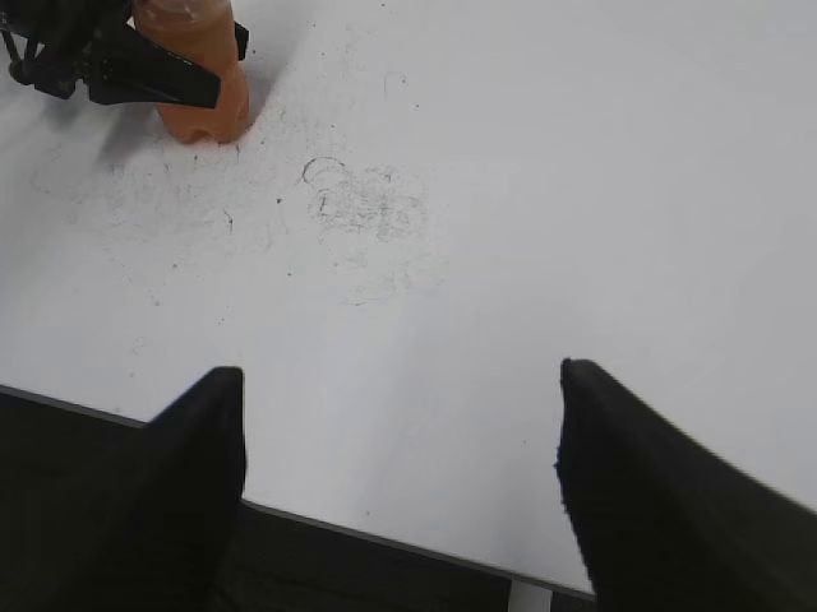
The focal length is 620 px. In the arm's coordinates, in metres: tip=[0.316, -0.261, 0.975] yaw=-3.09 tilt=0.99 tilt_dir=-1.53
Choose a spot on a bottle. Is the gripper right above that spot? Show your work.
Bottle: at (227, 112)
Spot straight below the gripper: (388, 572)
Gap right in the image ≈ -0.107 m
Gap up in the image ≈ 0.276 m
Image right, in the arm's axes = (cos(yaw), sin(yaw)) = (cos(-3.09), sin(-3.09)) = (-0.999, -0.052)
Image up, in the arm's axes = (-sin(yaw), cos(yaw)) = (0.052, -0.999)
Move = gap right × image right + gap up × image up = -0.107 × (-0.999, -0.052) + 0.276 × (0.052, -0.999) = (0.121, -0.270) m
New position = tip + move = (0.316, -0.261) + (0.121, -0.270) = (0.437, -0.531) m
Length of the move = √(0.121² + (-0.270)²) = 0.296 m
Lined up (within 0.02 m)? 0.296 ≥ 0.02, so no
